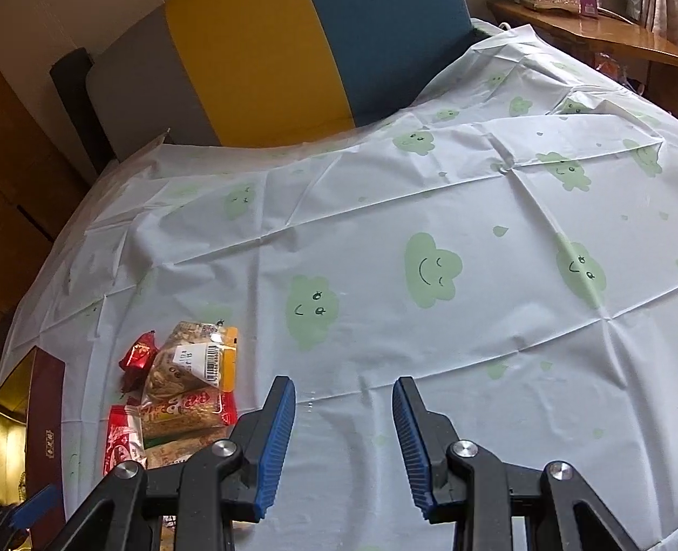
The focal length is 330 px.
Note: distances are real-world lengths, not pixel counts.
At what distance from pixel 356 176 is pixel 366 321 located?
0.555ft

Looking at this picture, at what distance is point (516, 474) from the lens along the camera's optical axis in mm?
65

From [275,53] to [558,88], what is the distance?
646 mm

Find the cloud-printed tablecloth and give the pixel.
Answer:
(458, 222)

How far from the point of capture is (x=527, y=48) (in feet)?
1.579

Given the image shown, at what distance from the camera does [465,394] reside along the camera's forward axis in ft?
0.613

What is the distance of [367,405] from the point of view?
20.2 centimetres

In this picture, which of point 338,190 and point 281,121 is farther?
point 281,121

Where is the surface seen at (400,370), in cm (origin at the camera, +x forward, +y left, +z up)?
(21.0, -4.0, -6.2)

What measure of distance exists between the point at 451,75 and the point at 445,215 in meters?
0.568

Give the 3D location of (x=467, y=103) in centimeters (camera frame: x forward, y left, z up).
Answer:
(55.6, -24.9, 34.1)

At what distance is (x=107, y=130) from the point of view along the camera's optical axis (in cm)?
80.0

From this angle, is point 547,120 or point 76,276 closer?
point 547,120

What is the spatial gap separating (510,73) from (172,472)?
71.7cm

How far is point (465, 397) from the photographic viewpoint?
185 millimetres

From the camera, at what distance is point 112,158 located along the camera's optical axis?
3.006ft

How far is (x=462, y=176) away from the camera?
11.59 inches

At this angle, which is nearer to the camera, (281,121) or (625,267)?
(625,267)
